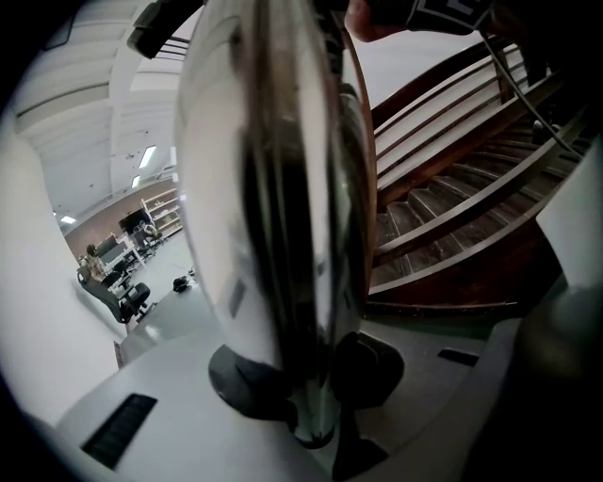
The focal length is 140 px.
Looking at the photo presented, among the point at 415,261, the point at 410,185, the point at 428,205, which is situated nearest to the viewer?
the point at 410,185

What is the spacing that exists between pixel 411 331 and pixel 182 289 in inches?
80.36

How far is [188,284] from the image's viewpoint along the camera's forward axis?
133.3 cm

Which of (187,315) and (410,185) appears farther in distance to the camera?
(187,315)

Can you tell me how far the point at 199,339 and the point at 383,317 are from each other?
1236 millimetres

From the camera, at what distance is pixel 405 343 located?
0.56 meters

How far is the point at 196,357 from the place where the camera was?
647mm

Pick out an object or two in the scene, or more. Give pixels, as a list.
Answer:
- wand (272, 187)

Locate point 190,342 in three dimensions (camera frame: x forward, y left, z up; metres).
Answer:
(0.743, 0.799, -0.721)

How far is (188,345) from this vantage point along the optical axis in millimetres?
716

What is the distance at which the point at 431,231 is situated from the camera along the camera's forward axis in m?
0.35

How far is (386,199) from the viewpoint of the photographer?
361mm

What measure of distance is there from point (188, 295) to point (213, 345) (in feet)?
2.48

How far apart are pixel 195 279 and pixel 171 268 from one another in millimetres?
1959

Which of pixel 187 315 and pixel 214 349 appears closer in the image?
pixel 214 349

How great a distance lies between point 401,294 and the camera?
625mm

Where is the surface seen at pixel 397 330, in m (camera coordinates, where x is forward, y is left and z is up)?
(0.627, -0.527, -0.492)

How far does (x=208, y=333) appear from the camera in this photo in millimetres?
802
